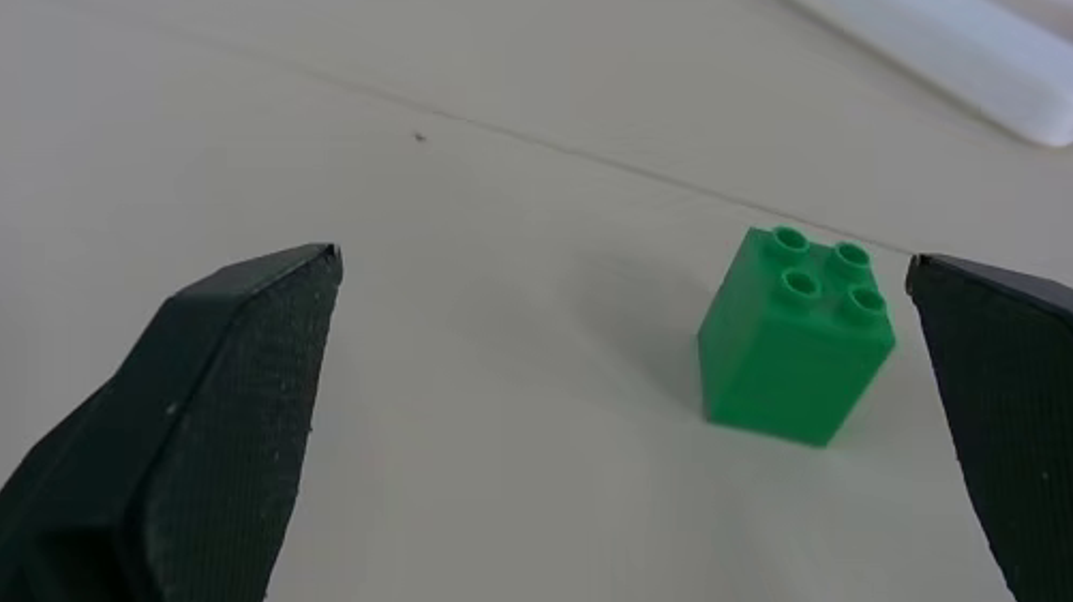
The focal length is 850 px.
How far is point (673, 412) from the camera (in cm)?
19.5
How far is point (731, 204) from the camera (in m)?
0.267
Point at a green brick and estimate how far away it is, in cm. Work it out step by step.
Location: (795, 335)
Opposite edges: (771, 434), (819, 247)
Size in the image = √((819 - 771)² + (434 - 247)²) = 193 px
Physical size ≈ 4.4 cm
Distance = focal length · physical size / size in the image = 850 · 4.4 / 193 = 19.4 cm
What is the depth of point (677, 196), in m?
0.262
